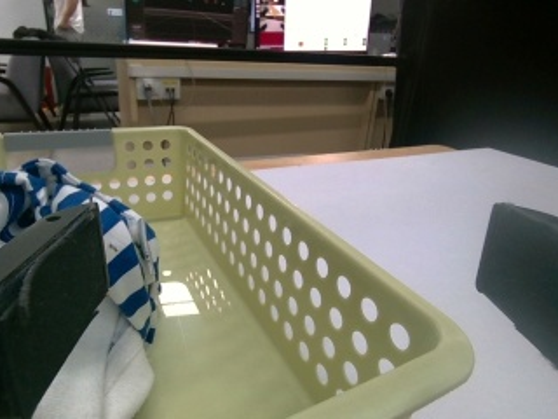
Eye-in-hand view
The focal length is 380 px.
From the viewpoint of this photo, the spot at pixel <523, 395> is 201mm away.
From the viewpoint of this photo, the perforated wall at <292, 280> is 188mm away.
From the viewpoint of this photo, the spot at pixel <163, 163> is 333mm away.
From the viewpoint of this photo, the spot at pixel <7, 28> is 3038mm away.
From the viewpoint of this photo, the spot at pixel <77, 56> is 993mm away.
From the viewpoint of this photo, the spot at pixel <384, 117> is 1955mm away.
